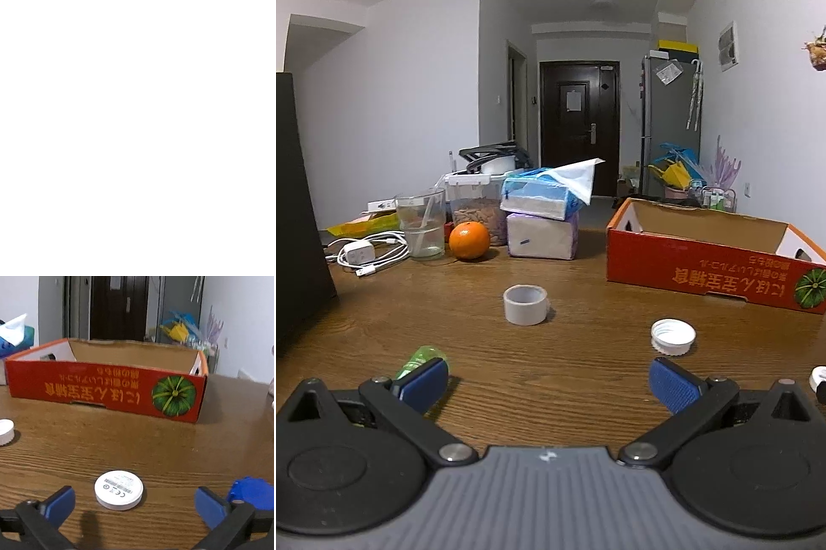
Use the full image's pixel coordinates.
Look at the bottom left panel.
**Find the real distance, not the image one, between the open red cardboard box near (106,388) and the blue lid near (254,493).**
I get 23.2 cm.

**The white round disc near (119,489): how wide?**
Roughly 4.1 cm.

**What distance is the white round disc near (119,489) from the camera at?**
18.2 cm.

**Next: the open red cardboard box near (106,388) or the blue lid near (254,493), which is closer to the camera?**
The blue lid.

